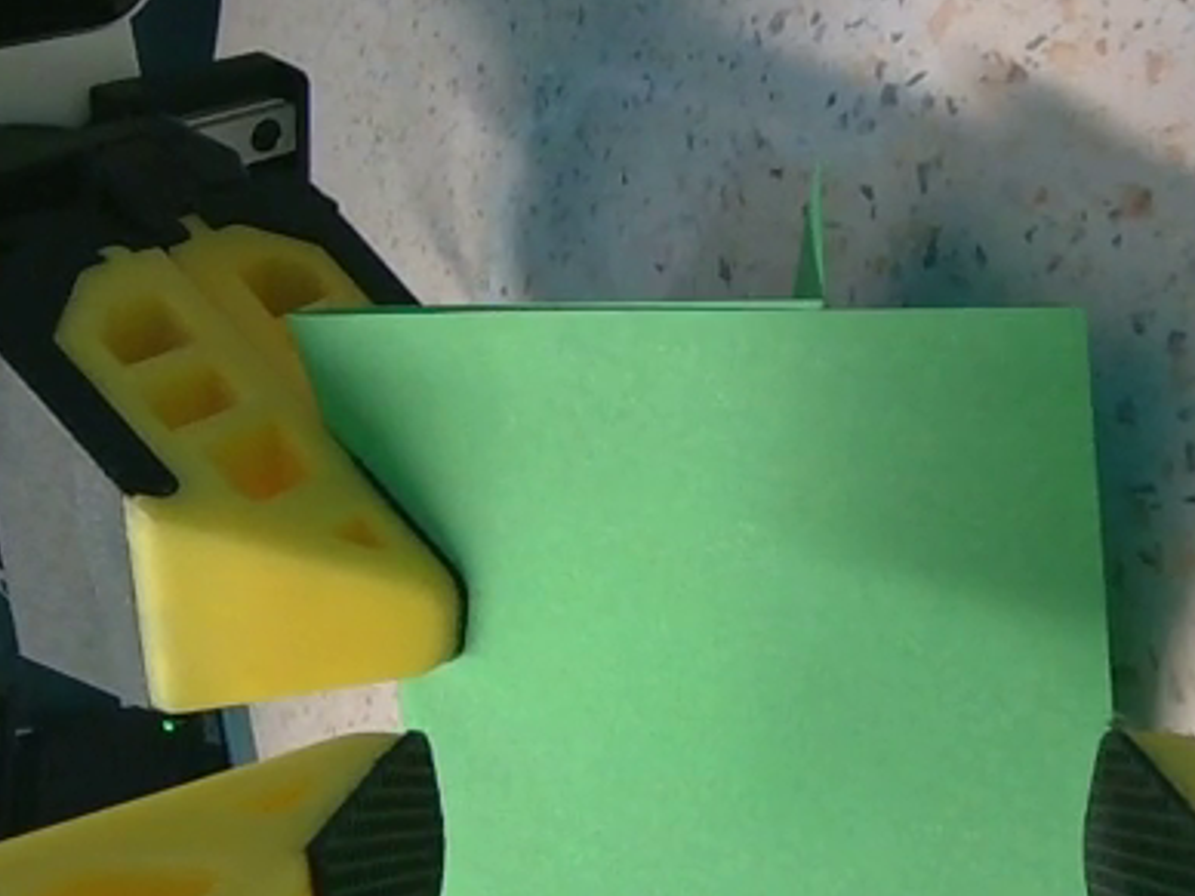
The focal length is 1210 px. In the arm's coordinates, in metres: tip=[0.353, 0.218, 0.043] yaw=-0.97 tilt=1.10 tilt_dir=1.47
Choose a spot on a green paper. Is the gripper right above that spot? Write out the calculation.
Green paper: pixel (765, 725)
Where the gripper would land: (1021, 753)
Gap right in the image ~ -0.027 m
Gap up in the image ~ 0.001 m
Image right, in the arm's axes = (cos(yaw), sin(yaw)) = (cos(-0.97), sin(-0.97)) = (0.565, -0.825)
Image up, in the arm's axes = (-sin(yaw), cos(yaw)) = (0.825, 0.565)
Move = gap right * image right + gap up * image up = -0.027 * (0.565, -0.825) + 0.001 * (0.825, 0.565) = (-0.014, 0.023) m
Goal = tip + move = (0.353, 0.218) + (-0.014, 0.023) = (0.339, 0.241) m
Distance to move = sqrt((-0.014)**2 + 0.023**2) = 0.027 m
Lined up (within 0.02 m)? 0.027 >= 0.02, so no
